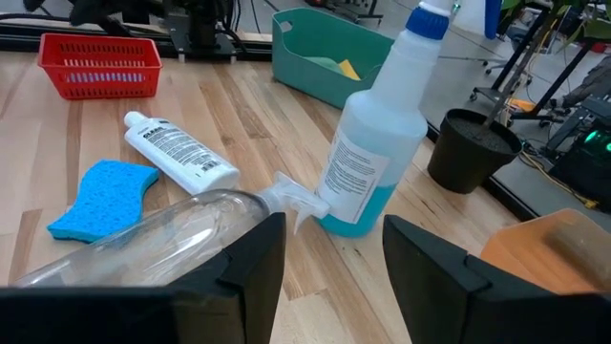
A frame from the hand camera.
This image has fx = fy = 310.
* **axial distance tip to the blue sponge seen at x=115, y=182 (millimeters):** 218
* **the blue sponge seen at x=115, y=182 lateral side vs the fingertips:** left
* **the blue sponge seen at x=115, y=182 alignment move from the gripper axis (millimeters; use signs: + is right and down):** [-220, 73]
